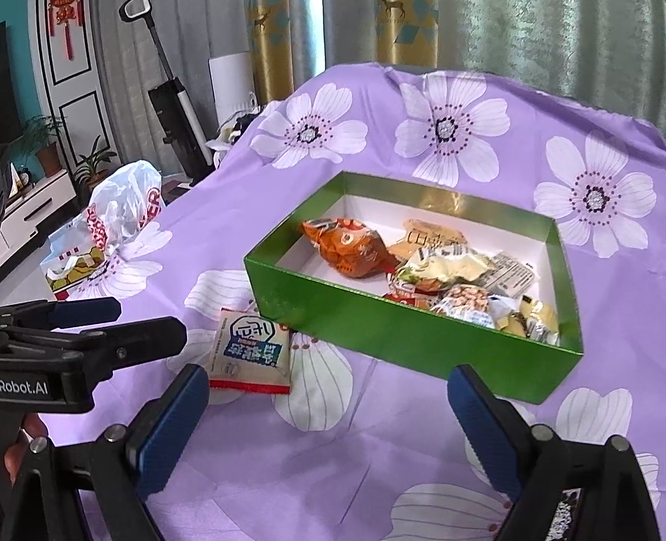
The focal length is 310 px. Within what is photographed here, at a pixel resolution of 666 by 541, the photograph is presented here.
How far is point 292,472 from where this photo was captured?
179 mm

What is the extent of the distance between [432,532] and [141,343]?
197 mm

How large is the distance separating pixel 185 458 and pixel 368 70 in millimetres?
703

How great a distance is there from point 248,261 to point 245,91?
1049mm

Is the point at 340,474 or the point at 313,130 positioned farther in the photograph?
the point at 313,130

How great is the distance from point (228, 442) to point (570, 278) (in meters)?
0.30

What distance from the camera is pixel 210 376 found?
229 mm

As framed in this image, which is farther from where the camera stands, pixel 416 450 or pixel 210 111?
pixel 210 111

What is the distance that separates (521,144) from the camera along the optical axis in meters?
0.43

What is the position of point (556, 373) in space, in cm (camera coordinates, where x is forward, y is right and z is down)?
(17.1, 15.9, 7.1)

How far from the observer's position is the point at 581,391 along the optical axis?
0.20 m

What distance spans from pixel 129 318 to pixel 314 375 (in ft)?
0.72

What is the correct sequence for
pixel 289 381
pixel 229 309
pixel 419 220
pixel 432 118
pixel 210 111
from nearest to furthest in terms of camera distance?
pixel 289 381, pixel 229 309, pixel 419 220, pixel 432 118, pixel 210 111

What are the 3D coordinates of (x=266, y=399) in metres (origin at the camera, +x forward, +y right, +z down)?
(0.226, -0.052, 0.100)

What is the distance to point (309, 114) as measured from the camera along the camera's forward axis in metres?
0.63

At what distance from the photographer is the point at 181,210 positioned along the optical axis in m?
0.47

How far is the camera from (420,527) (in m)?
0.14

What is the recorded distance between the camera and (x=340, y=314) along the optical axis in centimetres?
23.3

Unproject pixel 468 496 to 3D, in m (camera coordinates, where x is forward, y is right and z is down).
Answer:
(0.152, 0.091, 0.149)

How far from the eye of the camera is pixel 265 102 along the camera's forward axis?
1127 mm

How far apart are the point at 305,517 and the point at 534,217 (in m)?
0.36

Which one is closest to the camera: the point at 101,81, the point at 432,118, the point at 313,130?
the point at 432,118

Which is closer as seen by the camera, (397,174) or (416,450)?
(416,450)
